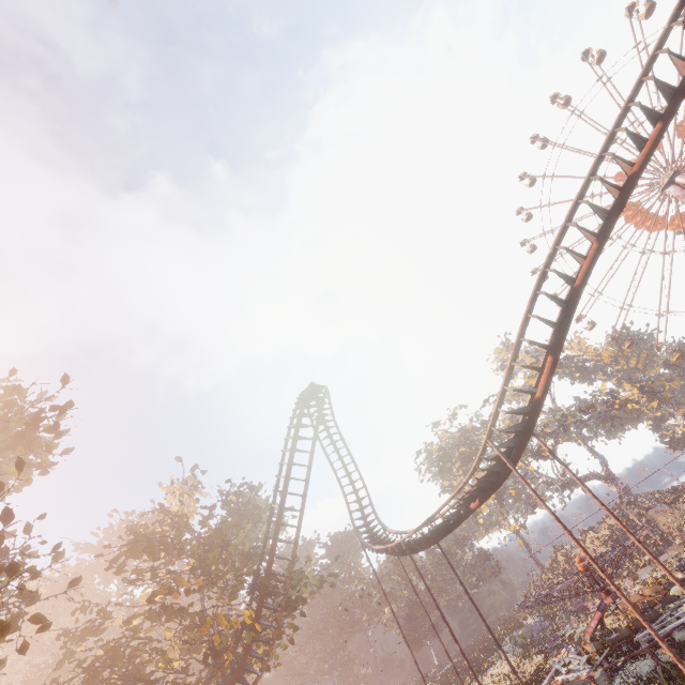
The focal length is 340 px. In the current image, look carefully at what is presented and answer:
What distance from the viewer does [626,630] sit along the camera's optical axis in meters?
18.0

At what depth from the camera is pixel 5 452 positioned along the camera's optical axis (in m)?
11.9

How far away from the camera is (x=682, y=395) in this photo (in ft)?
217

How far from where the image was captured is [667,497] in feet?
141

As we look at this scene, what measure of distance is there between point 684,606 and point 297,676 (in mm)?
87959

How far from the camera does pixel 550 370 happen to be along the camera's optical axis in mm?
12852

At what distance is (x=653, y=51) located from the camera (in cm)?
1205

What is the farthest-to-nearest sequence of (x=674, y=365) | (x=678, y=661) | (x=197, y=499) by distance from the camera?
(x=674, y=365), (x=197, y=499), (x=678, y=661)

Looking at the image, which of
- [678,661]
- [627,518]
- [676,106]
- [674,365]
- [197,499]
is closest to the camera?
[678,661]

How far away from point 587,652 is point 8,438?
1189 inches

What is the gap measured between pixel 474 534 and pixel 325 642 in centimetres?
4411

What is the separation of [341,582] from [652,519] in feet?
176

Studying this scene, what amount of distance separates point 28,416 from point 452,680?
154 feet

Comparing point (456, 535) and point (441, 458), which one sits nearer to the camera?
point (441, 458)

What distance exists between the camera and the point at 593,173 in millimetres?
12773

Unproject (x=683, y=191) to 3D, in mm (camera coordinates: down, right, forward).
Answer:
(-17383, 39128, 39312)

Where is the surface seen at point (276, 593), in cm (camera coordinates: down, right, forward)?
(1481, -388, 2020)

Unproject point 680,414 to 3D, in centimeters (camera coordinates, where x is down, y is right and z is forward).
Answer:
(1362, 6365, 6456)

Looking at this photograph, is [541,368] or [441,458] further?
[441,458]

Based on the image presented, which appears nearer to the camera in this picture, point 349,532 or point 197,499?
point 197,499

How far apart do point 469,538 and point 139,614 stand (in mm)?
66733

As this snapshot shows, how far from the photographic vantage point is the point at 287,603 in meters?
21.5

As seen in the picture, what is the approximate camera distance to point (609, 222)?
497 inches
